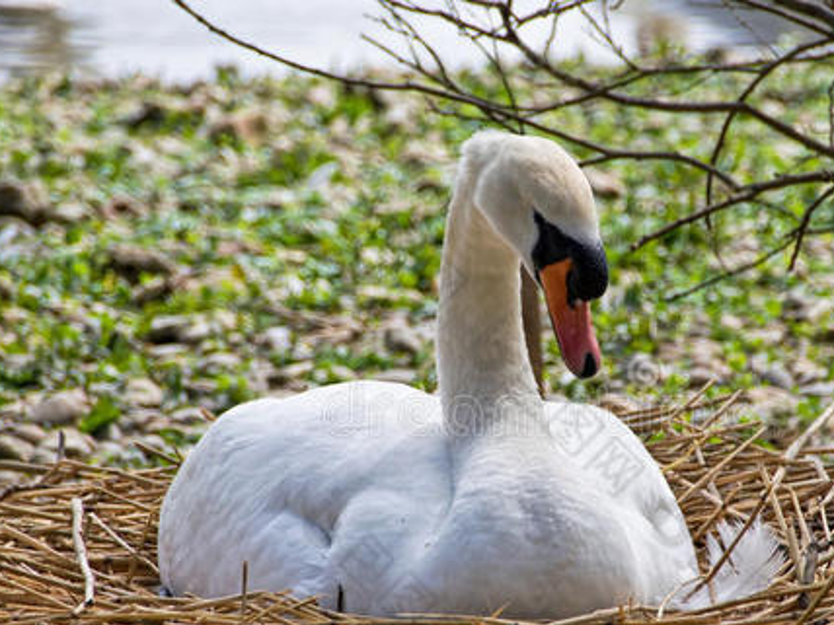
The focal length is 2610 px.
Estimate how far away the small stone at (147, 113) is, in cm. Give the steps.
Opposite edges: (122, 121), (167, 112)
Actual span ≈ 36.3 cm
Span in the image = √((167 - 122)² + (121 - 112)²) = 46 px
Distance from the camera = focal length · actual span / span in the image = 2610 · 36.3 / 46 = 2059.6 cm
